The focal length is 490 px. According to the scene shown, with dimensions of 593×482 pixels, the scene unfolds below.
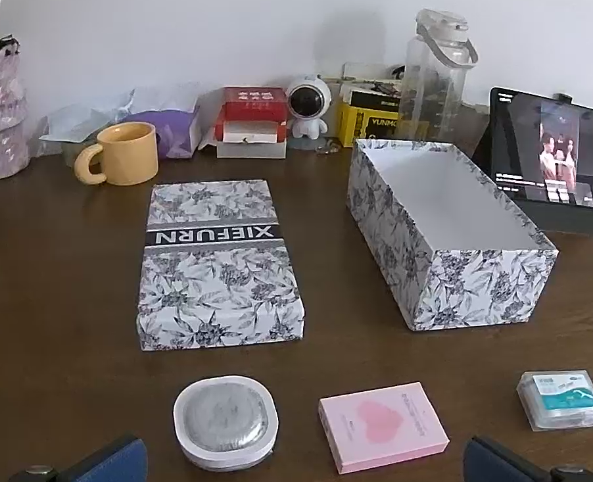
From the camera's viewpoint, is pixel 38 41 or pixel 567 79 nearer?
pixel 38 41

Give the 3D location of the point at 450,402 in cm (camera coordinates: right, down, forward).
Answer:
(14.0, 14.4, 41.2)

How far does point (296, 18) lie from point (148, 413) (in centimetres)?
70.5

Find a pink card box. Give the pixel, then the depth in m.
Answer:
(381,427), 0.366 m

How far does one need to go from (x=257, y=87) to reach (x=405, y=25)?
30.0 centimetres

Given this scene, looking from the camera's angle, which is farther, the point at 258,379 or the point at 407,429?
the point at 258,379

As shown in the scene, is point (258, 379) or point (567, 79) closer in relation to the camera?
point (258, 379)

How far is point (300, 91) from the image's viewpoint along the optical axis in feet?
2.712

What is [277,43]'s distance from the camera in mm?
835

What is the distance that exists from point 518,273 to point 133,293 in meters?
0.408

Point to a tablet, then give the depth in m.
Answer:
[552,152], 0.769 m

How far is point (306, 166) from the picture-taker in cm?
80.6

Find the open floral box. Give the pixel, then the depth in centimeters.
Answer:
(450, 235), 62.8 centimeters

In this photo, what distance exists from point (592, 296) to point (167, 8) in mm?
802

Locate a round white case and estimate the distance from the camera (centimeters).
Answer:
(227, 422), 34.4 centimeters

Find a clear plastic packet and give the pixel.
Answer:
(560, 400)

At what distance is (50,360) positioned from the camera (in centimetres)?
42.3

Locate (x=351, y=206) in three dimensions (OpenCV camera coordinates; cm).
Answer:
(7.5, -4.8, 67.3)

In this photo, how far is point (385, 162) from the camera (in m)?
0.676

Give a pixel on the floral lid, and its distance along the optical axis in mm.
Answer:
(220, 264), 503 mm

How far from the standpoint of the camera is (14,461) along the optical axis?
32.6cm

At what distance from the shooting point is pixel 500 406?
0.410 metres

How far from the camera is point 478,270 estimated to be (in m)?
0.451
